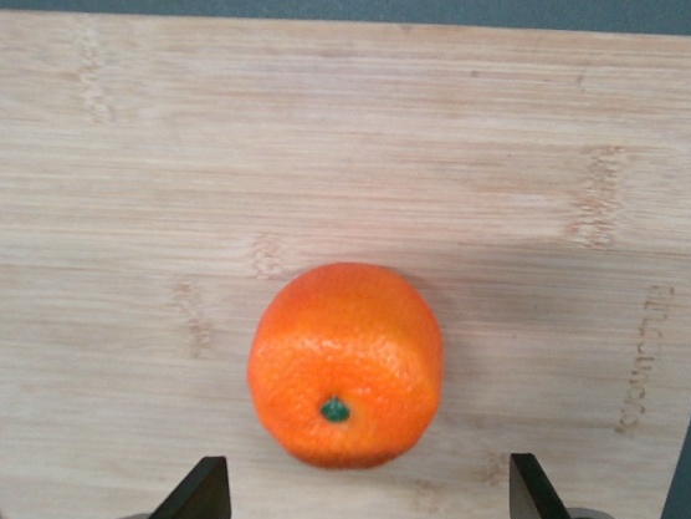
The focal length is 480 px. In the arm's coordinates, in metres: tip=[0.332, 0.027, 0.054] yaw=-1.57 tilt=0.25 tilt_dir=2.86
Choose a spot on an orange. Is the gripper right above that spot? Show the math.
Orange: pixel (346, 364)
Going straight down, the gripper lands at: (385, 409)
Gap right in the image ≈ -0.004 m
Gap up in the image ≈ 0.049 m
Image right, in the arm's axes = (cos(yaw), sin(yaw)) = (cos(-1.57), sin(-1.57)) = (0.001, -1.000)
Image up, in the arm's axes = (-sin(yaw), cos(yaw)) = (1.000, 0.001)
Move = gap right · image right + gap up · image up = -0.004 · (0.001, -1.000) + 0.049 · (1.000, 0.001) = (0.049, 0.004) m
Target = tip + move = (0.332, 0.027) + (0.049, 0.004) = (0.381, 0.031) m
Distance to move = √(0.049² + 0.004²) = 0.049 m
Lined up (within 0.02 m)? 0.049 ≥ 0.02, so no
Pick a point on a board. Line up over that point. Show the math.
Board: pixel (498, 187)
Going straight down, the gripper lands at: (385, 409)
Gap right in the image ≈ 0.045 m
Gap up in the image ≈ 0.094 m
Image right, in the arm's axes = (cos(yaw), sin(yaw)) = (cos(-1.57), sin(-1.57)) = (0.001, -1.000)
Image up, in the arm's axes = (-sin(yaw), cos(yaw)) = (1.000, 0.001)
Move = gap right · image right + gap up · image up = 0.045 · (0.001, -1.000) + 0.094 · (1.000, 0.001) = (0.094, -0.045) m
Target = tip + move = (0.332, 0.027) + (0.094, -0.045) = (0.426, -0.018) m
Distance to move = √(0.094² + (-0.045)²) = 0.104 m
Lined up before moving (within 0.02 m)? 0.104 ≥ 0.02, so no
